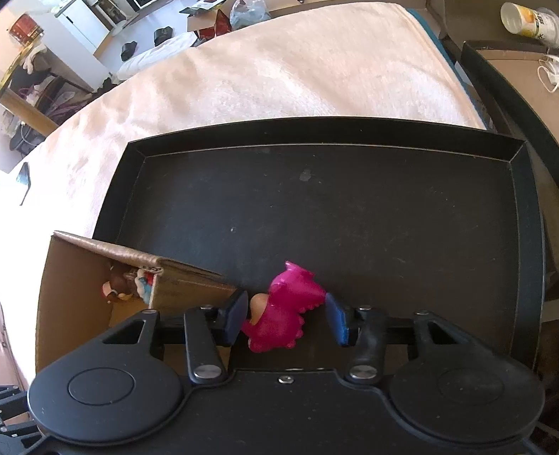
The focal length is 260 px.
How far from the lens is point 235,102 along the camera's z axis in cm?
27.5

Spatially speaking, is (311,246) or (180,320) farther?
(311,246)

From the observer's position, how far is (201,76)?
315 mm

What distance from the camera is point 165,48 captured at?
119.1cm

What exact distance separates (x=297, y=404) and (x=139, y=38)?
2370 mm

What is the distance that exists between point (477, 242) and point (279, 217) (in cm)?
16.2

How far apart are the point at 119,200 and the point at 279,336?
0.809 ft

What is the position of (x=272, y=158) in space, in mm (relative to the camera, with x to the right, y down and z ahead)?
(-7, -62, 233)

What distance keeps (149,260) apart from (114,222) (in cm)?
20.0

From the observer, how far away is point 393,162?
197 mm

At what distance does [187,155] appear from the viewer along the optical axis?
0.883ft

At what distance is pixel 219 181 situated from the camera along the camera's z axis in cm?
24.4

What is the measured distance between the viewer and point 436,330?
0.073m

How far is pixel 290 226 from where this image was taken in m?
0.208

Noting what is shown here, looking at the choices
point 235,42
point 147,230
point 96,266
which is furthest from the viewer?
point 235,42

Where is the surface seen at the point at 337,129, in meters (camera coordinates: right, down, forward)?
(0.047, -0.080, 0.202)

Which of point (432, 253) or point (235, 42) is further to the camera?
point (235, 42)

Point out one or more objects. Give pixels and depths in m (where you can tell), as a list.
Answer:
- can [527, 19]
- box [101, 277]: 0.219 m
- black tray [349, 218]: 0.195 m
